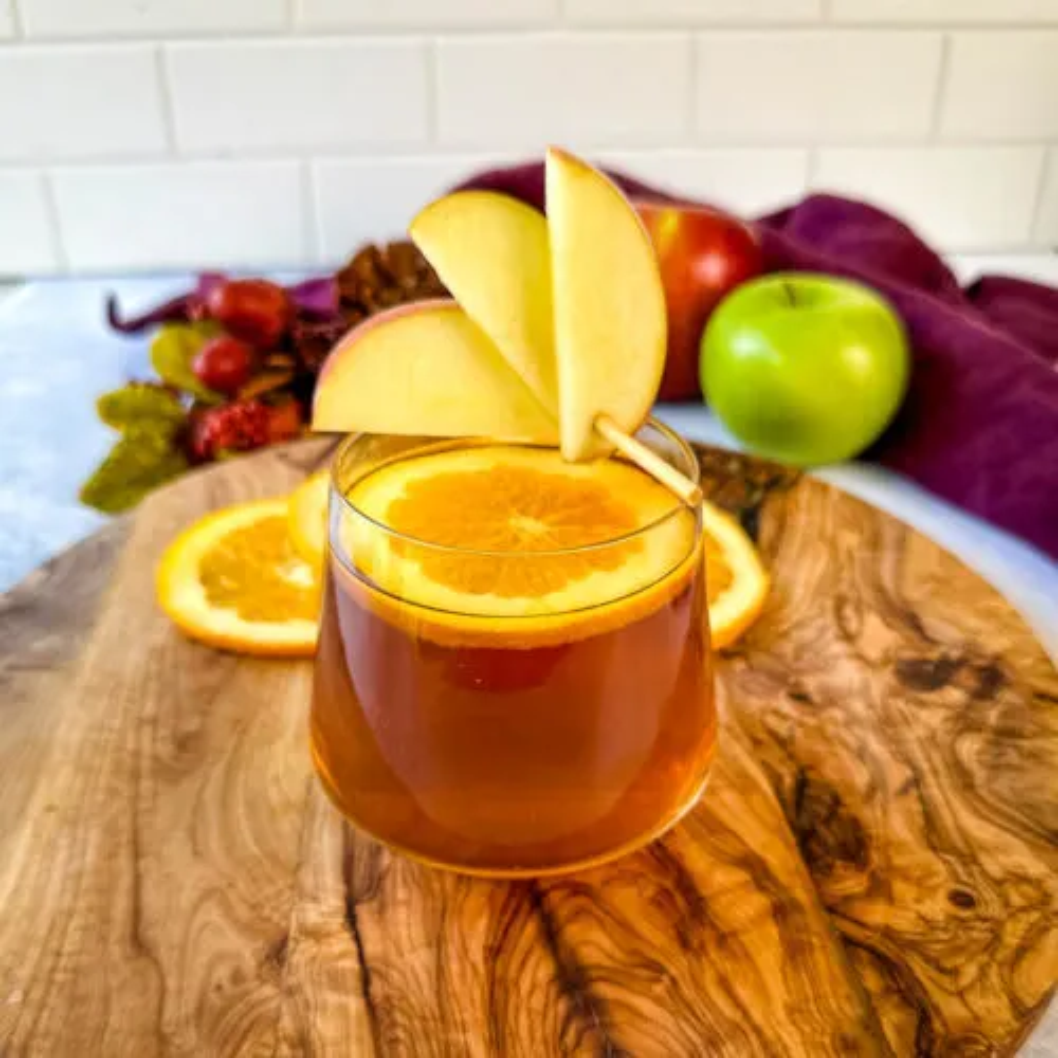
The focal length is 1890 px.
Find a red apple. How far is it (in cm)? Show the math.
Location: (695, 278)
Edge pixels: (682, 398), (703, 206)
Span in pixels = √((703 - 682)² + (398 - 206)²) = 193 px
Physical span ≈ 7.2 cm
Distance from the camera = focal length · physical span / span in pixels = 1890 · 7.2 / 193 = 70.5 cm
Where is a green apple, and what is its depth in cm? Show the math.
Location: (805, 367)
Edge pixels: (703, 354), (906, 377)
Span in pixels = √((906 - 703)² + (377 - 354)²) = 204 px
Physical span ≈ 7.0 cm
Distance from the camera = focal length · physical span / span in pixels = 1890 · 7.0 / 204 = 64.9 cm
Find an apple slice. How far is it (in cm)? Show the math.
Location: (602, 305)
Edge pixels: (587, 163), (610, 449)
Span in pixels = √((610 - 587)² + (449 - 163)²) = 287 px
Physical span ≈ 6.2 cm
Distance from the camera = focal length · physical span / span in pixels = 1890 · 6.2 / 287 = 40.8 cm
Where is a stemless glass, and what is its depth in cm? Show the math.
Location: (511, 688)
Edge pixels: (320, 650), (714, 735)
Span in pixels = √((714 - 320)² + (735 - 650)²) = 403 px
Physical span ≈ 8.7 cm
Distance from the camera = focal length · physical span / span in pixels = 1890 · 8.7 / 403 = 40.8 cm
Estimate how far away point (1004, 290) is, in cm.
79.5
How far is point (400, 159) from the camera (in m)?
0.87
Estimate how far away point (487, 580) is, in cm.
39.4
